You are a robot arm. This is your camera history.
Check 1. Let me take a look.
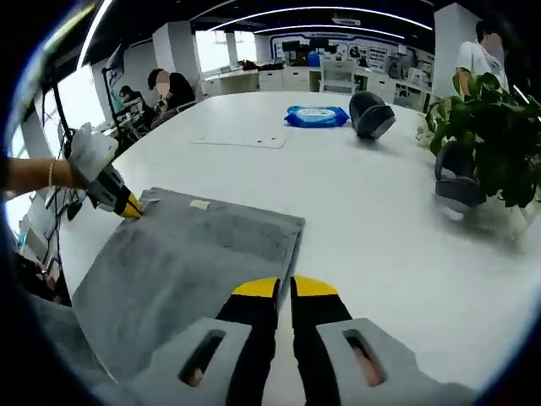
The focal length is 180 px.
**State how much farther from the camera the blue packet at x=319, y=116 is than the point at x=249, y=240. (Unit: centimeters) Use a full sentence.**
Along the viewing axis, the blue packet at x=319, y=116 lies beyond the point at x=249, y=240 by 23.4 centimetres.

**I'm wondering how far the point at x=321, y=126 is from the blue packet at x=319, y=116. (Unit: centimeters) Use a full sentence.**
The blue packet at x=319, y=116 and the point at x=321, y=126 sit about 3.5 centimetres from each other.

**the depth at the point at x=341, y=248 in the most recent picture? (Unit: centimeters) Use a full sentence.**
The distance from the camera to the point at x=341, y=248 in the most recent picture is 20.5 centimetres.

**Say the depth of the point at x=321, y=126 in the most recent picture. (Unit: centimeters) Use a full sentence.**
Measured from the camera, the point at x=321, y=126 in the most recent picture is 45.1 centimetres away.

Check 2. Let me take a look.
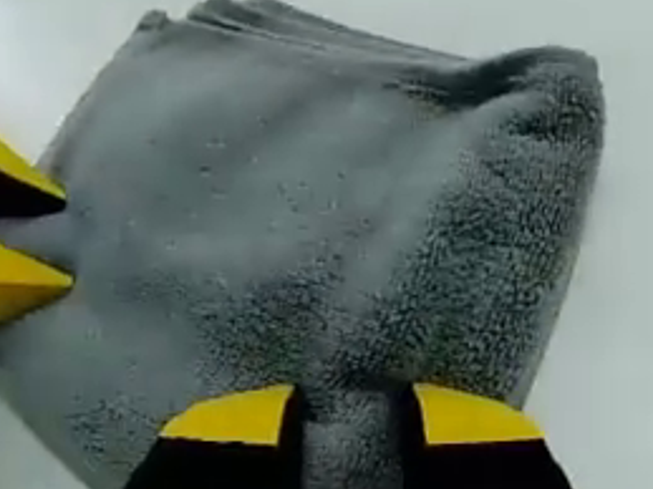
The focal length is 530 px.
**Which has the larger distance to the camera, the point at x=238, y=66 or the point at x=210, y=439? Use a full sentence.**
Of the pair the point at x=238, y=66 and the point at x=210, y=439, the one farther out is the point at x=238, y=66.

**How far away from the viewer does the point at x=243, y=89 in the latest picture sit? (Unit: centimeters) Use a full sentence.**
Seen from the camera, the point at x=243, y=89 in the latest picture lies at a depth of 17.0 centimetres.

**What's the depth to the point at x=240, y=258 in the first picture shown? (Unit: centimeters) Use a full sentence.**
Relative to the camera, the point at x=240, y=258 in the first picture shown sits at a depth of 20.5 centimetres.

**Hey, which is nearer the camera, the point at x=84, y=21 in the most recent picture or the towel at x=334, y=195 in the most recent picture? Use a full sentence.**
Of the point at x=84, y=21 in the most recent picture and the towel at x=334, y=195 in the most recent picture, the lower depth value goes to the towel at x=334, y=195 in the most recent picture.

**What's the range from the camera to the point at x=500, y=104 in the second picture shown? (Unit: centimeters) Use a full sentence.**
The distance from the camera to the point at x=500, y=104 in the second picture shown is 13.3 centimetres.

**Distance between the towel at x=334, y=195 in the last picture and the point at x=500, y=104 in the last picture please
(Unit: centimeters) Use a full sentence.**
The 3D distance between the towel at x=334, y=195 in the last picture and the point at x=500, y=104 in the last picture comes to 5.1 centimetres.

